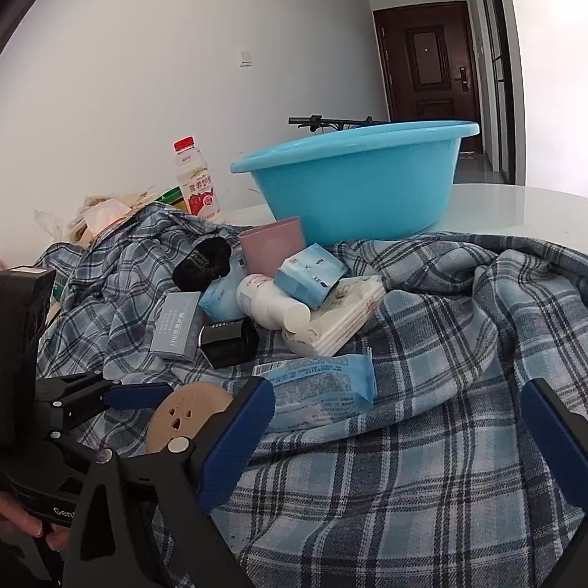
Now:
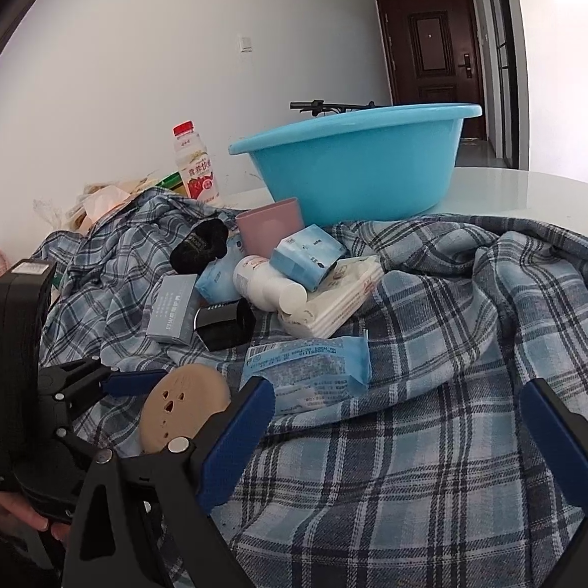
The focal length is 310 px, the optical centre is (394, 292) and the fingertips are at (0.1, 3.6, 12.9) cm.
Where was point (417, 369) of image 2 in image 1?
[421, 386]
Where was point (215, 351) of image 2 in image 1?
[220, 368]
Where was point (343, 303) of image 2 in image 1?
[346, 322]
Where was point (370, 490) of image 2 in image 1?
[377, 502]
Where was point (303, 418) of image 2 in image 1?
[311, 435]
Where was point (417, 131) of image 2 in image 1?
[416, 151]
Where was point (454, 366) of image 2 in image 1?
[457, 383]
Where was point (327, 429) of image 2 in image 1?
[335, 445]
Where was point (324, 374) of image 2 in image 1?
[330, 391]
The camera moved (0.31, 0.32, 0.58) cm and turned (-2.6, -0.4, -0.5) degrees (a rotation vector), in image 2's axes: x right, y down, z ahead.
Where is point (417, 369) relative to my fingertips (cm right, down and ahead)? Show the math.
Match in image 1: (421, 386)
Lens distortion: small
With the camera's turn undone = (421, 386) rotated by (2.6, 0.4, 0.5) degrees = (422, 371)
Disparity in x = 422 − 417 = 5 px, too small to triangulate
Depth by eye ≈ 17.9 cm
Right of the camera = (x − centre x) × depth ÷ focal length = (417 − 394) × 17.9 ÷ 310 = 1.3 cm
Down from the camera = (y − centre y) × depth ÷ focal length = (369 − 292) × 17.9 ÷ 310 = 4.4 cm
Offset = (right, down, depth) − fingertips = (1.3, 4.4, 17.9) − (0.1, 3.6, 12.9) = (1.2, 0.8, 5.0) cm
If I closed now, would that point be between the fingertips? no
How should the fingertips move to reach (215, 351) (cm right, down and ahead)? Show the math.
Match in image 1: (220, 368)
Lens distortion: too large to triangulate
Depth by eye ≈ 21.6 cm
Right of the camera ≈ -14.4 cm
Down from the camera ≈ 4.7 cm
Offset = (right, down, depth) − fingertips = (-14.4, 4.7, 21.6) − (0.1, 3.6, 12.9) = (-14.5, 1.1, 8.7) cm
If I closed now, would that point be between the fingertips? no
